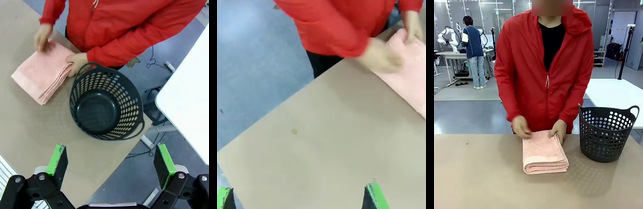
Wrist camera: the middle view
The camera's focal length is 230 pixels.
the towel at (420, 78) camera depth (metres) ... 0.663
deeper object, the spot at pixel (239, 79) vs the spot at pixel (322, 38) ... spot at pixel (239, 79)
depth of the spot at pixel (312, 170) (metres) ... 0.648
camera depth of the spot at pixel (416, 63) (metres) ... 0.682
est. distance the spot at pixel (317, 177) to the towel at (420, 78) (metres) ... 0.423
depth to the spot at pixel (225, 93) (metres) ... 1.772
